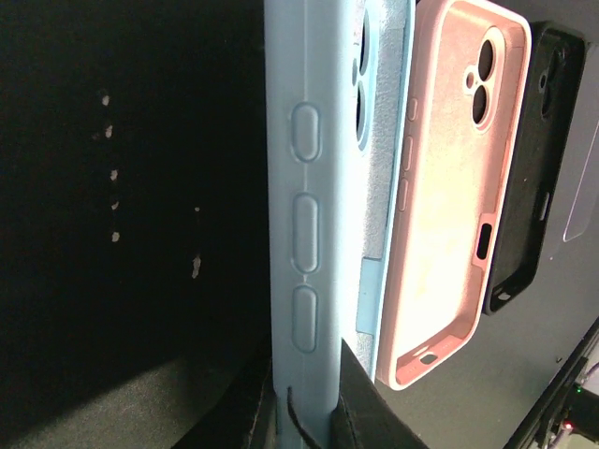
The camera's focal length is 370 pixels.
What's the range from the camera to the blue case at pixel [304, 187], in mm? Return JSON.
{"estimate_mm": 52}
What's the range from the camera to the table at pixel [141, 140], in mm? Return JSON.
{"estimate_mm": 74}
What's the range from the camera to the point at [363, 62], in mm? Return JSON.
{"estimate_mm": 95}
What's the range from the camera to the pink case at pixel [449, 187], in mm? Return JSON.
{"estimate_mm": 155}
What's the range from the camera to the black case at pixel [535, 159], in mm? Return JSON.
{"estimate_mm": 213}
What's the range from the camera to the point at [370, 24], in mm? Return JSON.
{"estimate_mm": 93}
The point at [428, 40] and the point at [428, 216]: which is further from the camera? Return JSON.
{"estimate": "point at [428, 216]"}
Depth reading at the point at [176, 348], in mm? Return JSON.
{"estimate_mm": 93}
